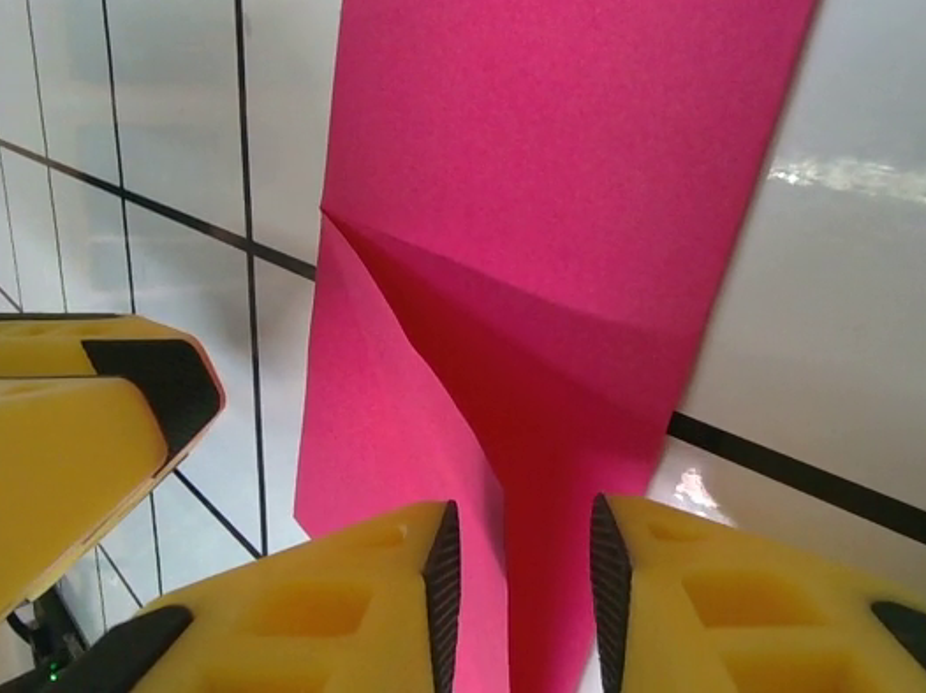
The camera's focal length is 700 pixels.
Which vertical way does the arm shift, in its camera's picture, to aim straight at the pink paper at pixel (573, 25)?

up

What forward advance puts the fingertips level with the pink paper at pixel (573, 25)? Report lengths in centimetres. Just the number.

3.9

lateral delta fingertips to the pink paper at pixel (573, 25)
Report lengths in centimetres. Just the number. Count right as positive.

0.7

